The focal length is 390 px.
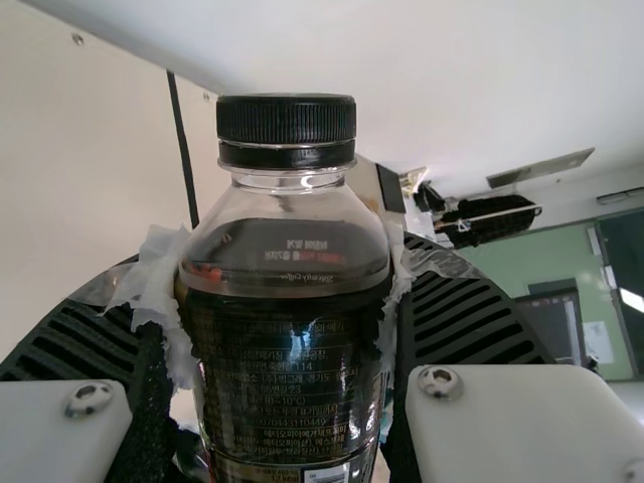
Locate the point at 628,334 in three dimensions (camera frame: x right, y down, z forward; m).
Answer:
(2.785, 0.904, 3.527)

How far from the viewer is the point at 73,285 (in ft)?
1.580

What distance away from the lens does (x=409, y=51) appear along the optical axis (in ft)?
2.542

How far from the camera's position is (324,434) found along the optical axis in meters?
0.098

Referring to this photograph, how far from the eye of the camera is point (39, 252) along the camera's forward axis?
0.453 meters

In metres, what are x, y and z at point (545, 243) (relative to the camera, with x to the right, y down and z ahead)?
(2.134, 0.076, 3.711)

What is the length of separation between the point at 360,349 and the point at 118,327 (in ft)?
0.183

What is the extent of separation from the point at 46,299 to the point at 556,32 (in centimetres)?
97.2

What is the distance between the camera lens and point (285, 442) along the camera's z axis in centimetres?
9.7

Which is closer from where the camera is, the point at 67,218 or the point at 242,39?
the point at 67,218

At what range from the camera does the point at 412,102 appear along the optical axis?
100.8 centimetres

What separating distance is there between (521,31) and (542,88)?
323 mm

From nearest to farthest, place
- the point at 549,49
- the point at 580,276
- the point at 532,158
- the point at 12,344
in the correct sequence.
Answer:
the point at 12,344
the point at 549,49
the point at 532,158
the point at 580,276

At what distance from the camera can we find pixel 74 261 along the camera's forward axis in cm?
48.8

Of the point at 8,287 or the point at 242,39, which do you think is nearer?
the point at 8,287

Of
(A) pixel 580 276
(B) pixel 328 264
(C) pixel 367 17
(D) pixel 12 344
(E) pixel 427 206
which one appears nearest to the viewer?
(B) pixel 328 264

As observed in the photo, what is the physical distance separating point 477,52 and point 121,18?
668 millimetres

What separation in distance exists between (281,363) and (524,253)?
13.796 ft

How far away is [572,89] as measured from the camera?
103.2 centimetres

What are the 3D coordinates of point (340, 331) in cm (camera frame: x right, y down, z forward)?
(0.4, 2.3, 9.2)

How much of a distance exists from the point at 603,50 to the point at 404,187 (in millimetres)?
1178

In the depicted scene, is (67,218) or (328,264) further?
(67,218)

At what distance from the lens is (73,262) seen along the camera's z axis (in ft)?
1.596
